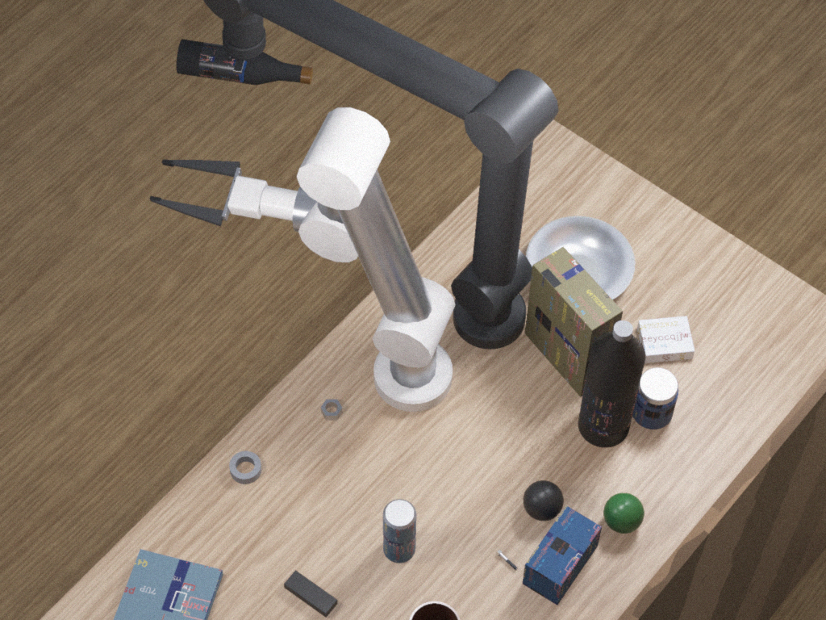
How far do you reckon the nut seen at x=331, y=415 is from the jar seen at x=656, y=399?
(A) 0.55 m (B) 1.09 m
(A) 0.55 m
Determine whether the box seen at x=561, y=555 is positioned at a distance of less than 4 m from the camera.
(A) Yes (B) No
(A) Yes
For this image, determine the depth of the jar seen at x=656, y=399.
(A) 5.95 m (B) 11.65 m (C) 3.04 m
(C) 3.04 m
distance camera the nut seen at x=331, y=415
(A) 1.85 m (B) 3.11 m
(B) 3.11 m
